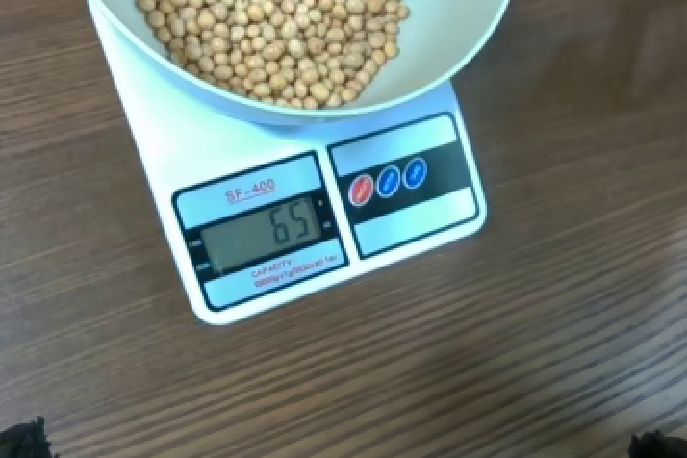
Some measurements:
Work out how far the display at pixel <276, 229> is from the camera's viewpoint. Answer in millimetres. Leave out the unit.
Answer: 283
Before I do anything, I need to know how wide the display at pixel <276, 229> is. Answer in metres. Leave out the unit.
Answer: 0.022
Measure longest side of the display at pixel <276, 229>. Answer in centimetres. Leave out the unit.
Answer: 5.1
